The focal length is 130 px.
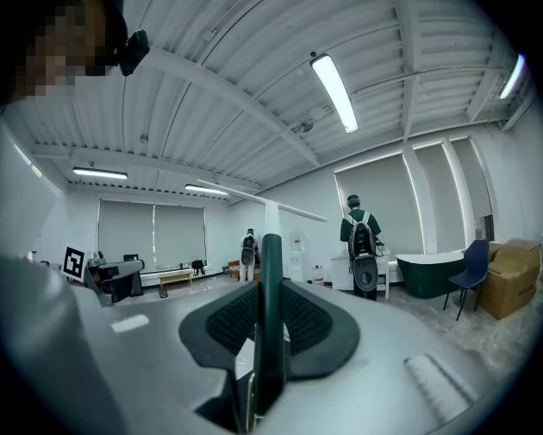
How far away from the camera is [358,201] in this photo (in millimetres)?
1814

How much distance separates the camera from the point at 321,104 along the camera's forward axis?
141.9 centimetres

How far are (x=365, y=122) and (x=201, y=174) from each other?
3.45 metres

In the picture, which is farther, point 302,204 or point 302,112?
point 302,204

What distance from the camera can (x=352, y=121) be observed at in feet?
4.34

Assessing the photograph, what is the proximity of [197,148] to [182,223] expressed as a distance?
3062mm

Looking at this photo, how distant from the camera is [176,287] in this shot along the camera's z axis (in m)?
3.06

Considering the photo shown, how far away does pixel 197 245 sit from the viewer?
14.199 ft

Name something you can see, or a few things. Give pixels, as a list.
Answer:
- white blade (268, 202)
- handle (271, 270)

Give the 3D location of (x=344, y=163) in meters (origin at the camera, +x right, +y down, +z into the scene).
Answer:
(1.711, -1.261, 2.699)

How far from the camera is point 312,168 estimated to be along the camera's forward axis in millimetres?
2954

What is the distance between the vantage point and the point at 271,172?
3379 mm

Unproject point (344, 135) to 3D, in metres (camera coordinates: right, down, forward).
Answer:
(1.395, -1.568, 2.053)

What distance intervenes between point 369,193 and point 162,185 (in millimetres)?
5339

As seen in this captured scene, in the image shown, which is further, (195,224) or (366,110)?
(195,224)

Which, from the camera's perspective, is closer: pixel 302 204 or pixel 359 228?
pixel 359 228

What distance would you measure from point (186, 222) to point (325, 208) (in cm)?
447.2

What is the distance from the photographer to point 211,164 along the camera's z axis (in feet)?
8.57
